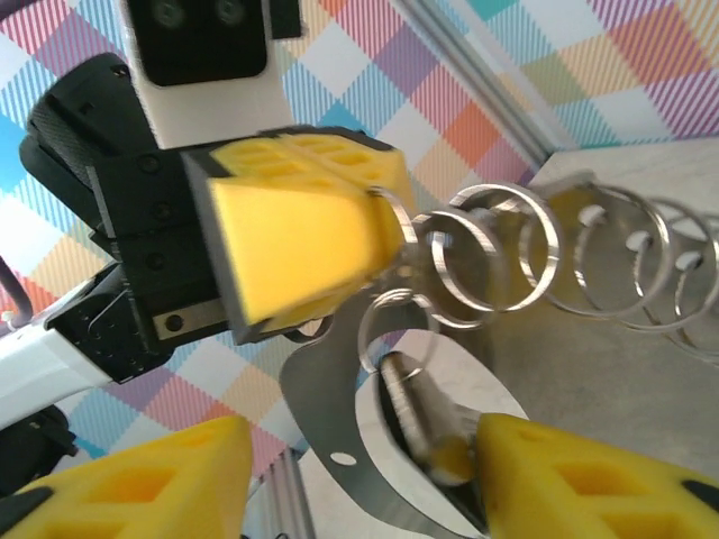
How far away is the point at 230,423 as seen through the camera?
0.085 m

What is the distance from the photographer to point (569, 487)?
0.204 feet

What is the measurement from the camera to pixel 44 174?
0.217 metres

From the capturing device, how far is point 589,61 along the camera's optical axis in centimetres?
58.8

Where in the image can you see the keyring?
[364, 328]

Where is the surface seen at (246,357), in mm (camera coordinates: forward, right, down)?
(763, -186, 150)

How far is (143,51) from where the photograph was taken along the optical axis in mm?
129

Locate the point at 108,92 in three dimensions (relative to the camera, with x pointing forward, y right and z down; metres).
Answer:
(0.200, -0.112, -0.082)

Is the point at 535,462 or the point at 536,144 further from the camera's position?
the point at 536,144

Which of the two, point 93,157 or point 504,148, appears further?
point 504,148

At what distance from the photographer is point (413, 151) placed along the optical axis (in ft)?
2.543

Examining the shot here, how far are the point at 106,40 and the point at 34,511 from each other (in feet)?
2.427

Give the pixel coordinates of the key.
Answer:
[418,418]

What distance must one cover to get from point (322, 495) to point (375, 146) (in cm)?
63.3

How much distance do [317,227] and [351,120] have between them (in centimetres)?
69.0

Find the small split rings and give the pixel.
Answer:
(483, 256)

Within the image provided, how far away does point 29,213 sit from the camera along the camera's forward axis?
638 mm

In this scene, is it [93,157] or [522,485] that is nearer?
[522,485]

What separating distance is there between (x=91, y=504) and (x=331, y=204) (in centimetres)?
6.1

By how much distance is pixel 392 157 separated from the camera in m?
0.112
